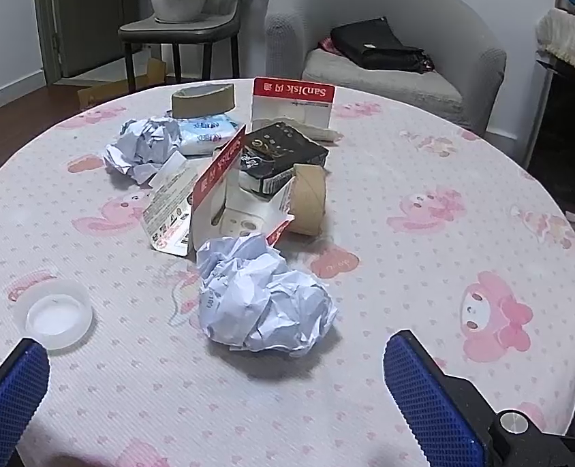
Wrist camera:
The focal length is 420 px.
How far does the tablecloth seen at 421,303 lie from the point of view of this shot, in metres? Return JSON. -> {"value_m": 0.217}
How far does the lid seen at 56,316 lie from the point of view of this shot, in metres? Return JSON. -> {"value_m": 0.183}
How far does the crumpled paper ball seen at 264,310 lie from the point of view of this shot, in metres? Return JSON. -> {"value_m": 0.160}
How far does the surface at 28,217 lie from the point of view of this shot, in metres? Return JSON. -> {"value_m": 0.247}
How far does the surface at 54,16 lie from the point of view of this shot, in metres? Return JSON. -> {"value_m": 1.971}
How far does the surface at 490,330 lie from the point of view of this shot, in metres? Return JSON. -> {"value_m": 0.203}
